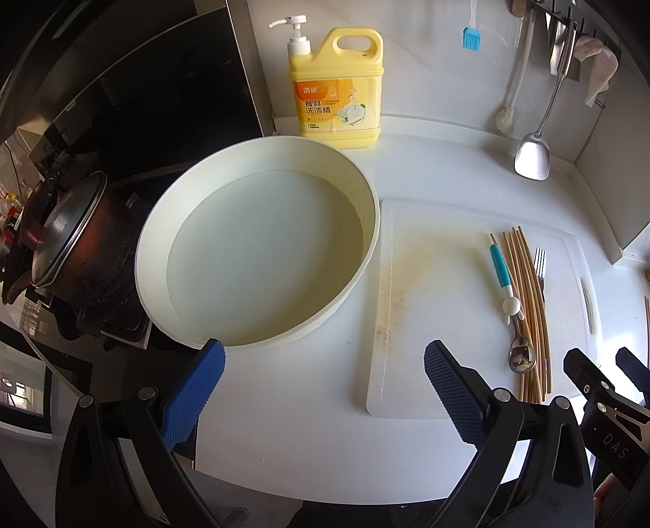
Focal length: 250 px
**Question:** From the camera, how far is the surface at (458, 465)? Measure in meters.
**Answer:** 0.171 m

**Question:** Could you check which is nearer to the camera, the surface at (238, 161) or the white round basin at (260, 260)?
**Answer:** The white round basin at (260, 260)

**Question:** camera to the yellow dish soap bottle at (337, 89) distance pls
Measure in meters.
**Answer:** 0.291 m

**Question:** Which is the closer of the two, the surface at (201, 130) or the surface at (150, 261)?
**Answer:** The surface at (150, 261)

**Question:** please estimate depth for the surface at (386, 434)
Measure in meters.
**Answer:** 0.201 m

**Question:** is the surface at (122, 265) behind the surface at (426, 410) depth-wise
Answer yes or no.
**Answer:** Yes

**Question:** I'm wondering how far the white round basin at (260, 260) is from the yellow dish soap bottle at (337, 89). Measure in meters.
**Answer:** 0.267 m

